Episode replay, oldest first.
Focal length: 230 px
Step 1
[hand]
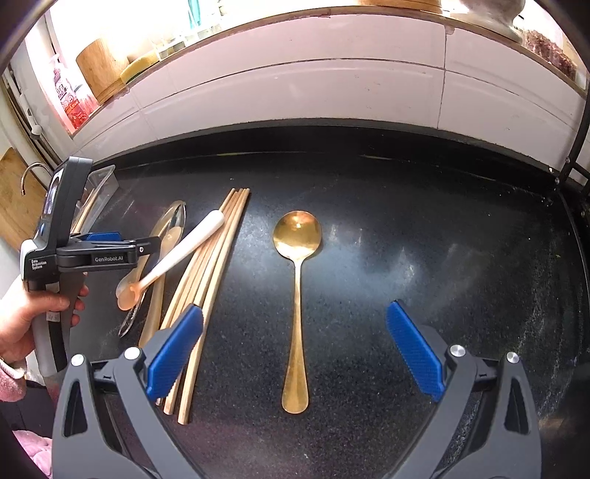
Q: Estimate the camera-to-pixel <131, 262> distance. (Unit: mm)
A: Depth: 178 millimetres.
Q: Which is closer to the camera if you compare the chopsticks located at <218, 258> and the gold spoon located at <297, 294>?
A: Should be the gold spoon.
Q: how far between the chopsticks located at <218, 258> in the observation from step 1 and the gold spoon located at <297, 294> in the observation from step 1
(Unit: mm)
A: My estimate is 82 millimetres.
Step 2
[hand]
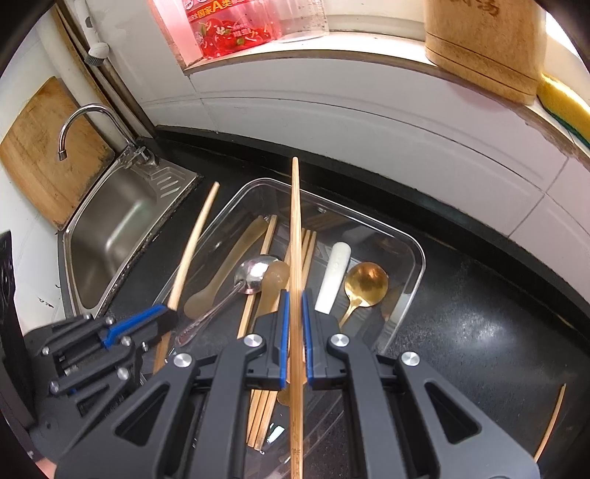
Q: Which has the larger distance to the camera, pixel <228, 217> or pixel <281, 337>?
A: The farther one is pixel <228, 217>.
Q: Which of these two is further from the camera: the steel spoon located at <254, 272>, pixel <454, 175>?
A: The steel spoon located at <254, 272> is the more distant one.
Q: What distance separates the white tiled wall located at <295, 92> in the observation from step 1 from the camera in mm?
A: It's roughly 216 millimetres from the lens.
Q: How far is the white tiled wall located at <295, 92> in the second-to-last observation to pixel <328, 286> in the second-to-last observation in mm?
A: About 210 millimetres apart.
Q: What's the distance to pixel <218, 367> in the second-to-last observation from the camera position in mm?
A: 147 millimetres.
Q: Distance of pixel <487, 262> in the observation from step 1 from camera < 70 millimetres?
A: nope
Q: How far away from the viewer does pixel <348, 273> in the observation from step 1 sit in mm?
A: Somewhere near 171 millimetres.
